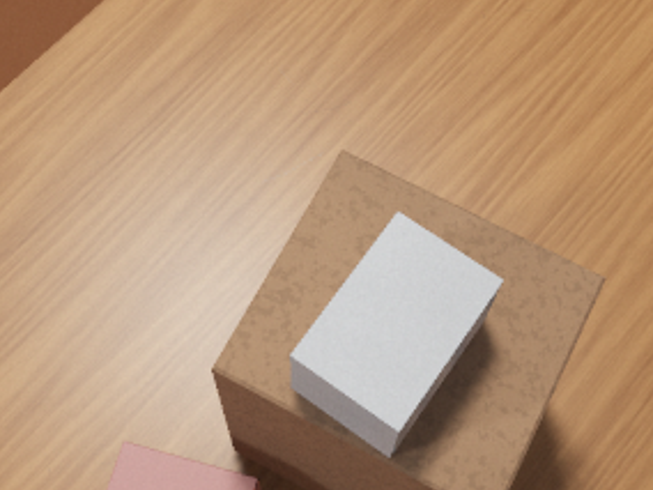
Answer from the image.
distance the point at 592,481 to the block at 392,332: 11.8 centimeters
the block at 392,332 compared to the point at 93,93, nearer: the block at 392,332
depth at the point at 470,309: 20.3 centimeters
camera depth of the box at 465,410: 22.0 centimeters
the point at 201,449 or the point at 375,417 in front: the point at 375,417
the point at 19,449 range from camera: 29.5 centimeters
